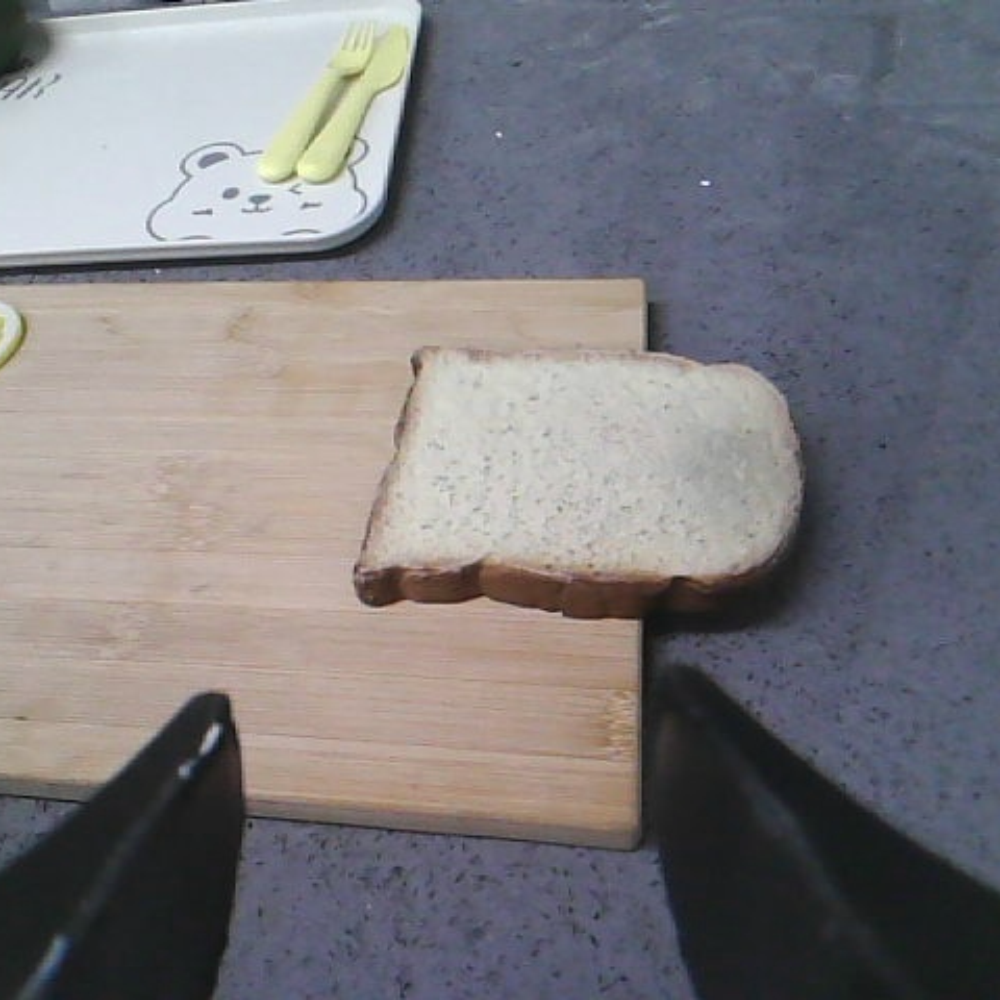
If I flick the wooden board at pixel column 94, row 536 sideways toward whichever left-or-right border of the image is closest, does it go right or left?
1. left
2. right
1.
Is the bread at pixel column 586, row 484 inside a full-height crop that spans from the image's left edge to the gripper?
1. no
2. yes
1.
